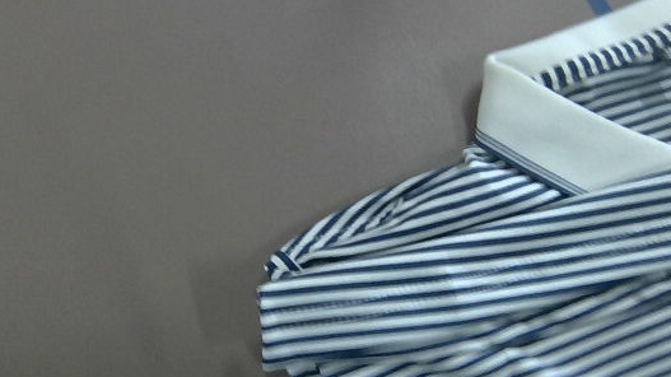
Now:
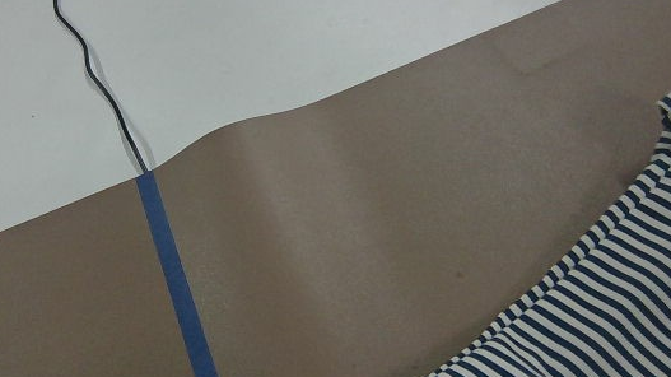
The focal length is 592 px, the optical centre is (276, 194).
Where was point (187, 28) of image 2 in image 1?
out of view
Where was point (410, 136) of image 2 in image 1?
out of view
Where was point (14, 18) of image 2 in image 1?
out of view
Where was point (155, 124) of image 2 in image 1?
out of view
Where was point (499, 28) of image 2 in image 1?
out of view
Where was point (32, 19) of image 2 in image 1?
out of view
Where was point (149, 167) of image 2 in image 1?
out of view
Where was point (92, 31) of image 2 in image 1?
out of view
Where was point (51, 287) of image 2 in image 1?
out of view
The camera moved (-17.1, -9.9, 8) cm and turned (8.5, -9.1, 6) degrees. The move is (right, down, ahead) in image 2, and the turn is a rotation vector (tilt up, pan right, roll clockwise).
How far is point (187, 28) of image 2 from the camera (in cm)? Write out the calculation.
Match in image 1: out of view, so can't triangulate
Depth by eye ≈ 50.2 cm
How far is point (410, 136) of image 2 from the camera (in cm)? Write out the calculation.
Match in image 1: out of view, so can't triangulate
Depth by eye ≈ 29.9 cm
